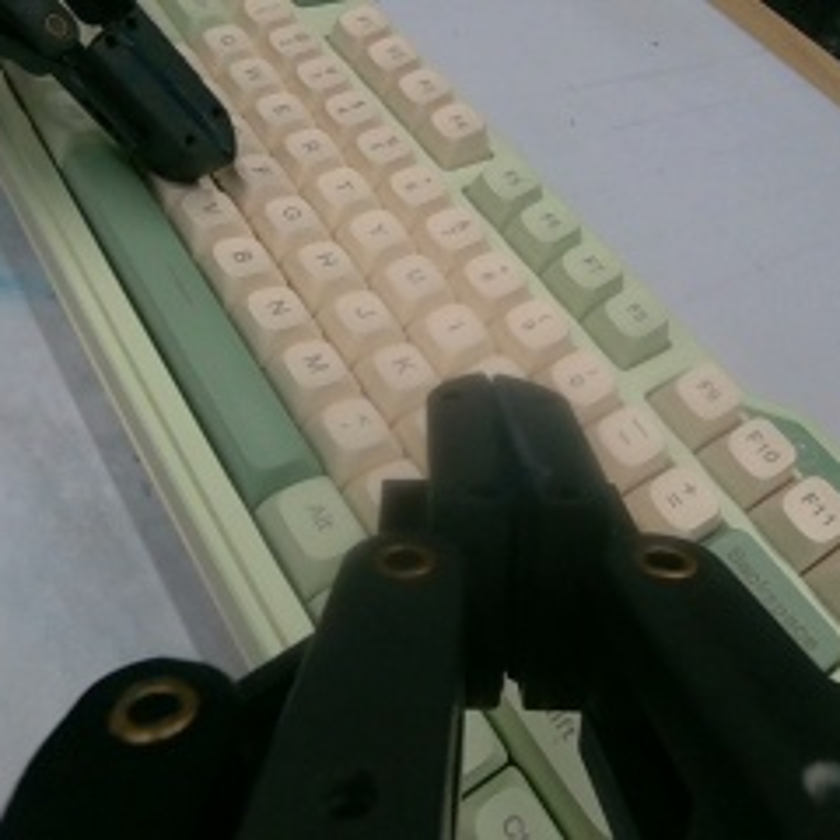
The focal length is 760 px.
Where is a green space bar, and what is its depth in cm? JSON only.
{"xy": [267, 460], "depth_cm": 16.2}
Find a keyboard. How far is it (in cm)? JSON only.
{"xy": [383, 264], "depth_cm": 20.5}
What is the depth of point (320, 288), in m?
0.194
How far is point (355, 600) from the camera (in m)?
0.068
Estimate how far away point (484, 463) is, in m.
0.090
